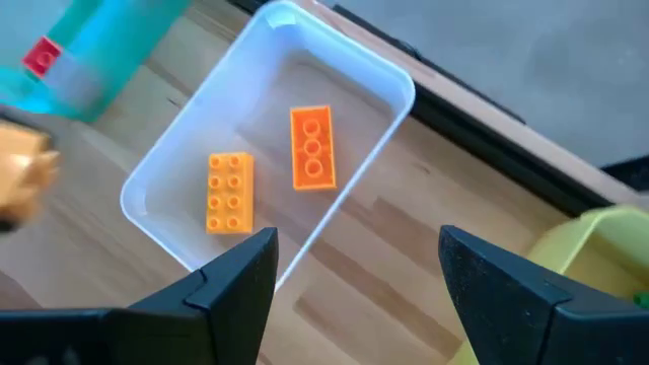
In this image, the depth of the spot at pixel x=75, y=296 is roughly 282 millimetres.
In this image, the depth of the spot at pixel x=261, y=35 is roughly 244 millimetres.
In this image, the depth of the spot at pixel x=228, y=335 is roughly 69 millimetres.
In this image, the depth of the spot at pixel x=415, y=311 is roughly 253 millimetres.
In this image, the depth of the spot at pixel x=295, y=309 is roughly 263 millimetres.
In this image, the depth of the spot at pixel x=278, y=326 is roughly 262 millimetres.
